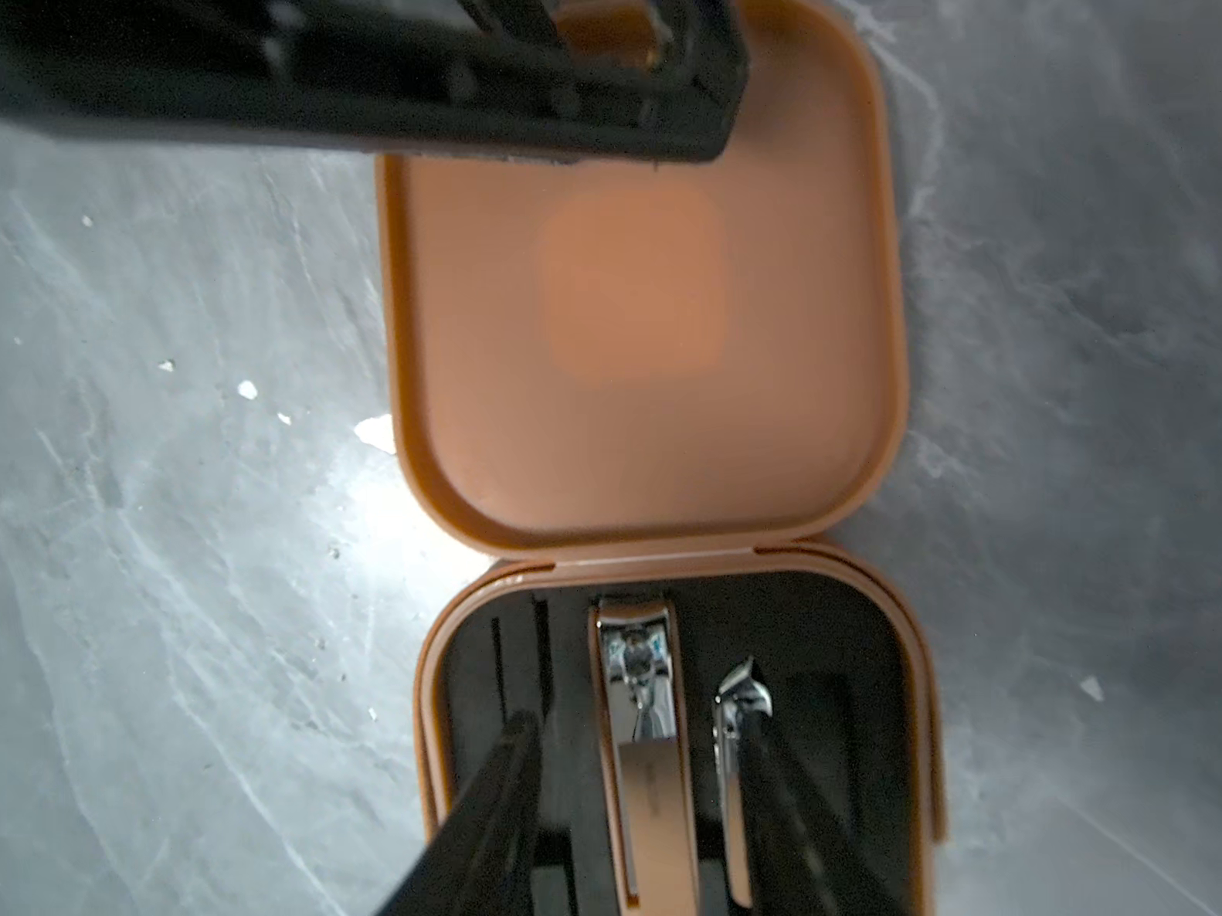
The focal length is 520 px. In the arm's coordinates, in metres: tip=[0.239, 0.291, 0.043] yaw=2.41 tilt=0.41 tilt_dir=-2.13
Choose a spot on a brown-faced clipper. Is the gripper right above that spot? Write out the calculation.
Brown-faced clipper: at (643, 651)
Spot straight below the gripper: (621, 704)
Gap right in the image ≈ 0.005 m
Gap up in the image ≈ 0.011 m
Image right, in the arm's axes = (cos(yaw), sin(yaw)) = (cos(2.41), sin(2.41)) = (-0.744, 0.668)
Image up, in the arm's axes = (-sin(yaw), cos(yaw)) = (-0.668, -0.744)
Move = gap right * image right + gap up * image up = 0.005 * (-0.744, 0.668) + 0.011 * (-0.668, -0.744) = (-0.011, -0.005) m
New position = tip + move = (0.239, 0.291) + (-0.011, -0.005) = (0.228, 0.286) m
Distance to move = sqrt((-0.011)^2 + (-0.005)^2) = 0.012 m
Lined up (within 0.02 m)? 0.012 < 0.02, so yes
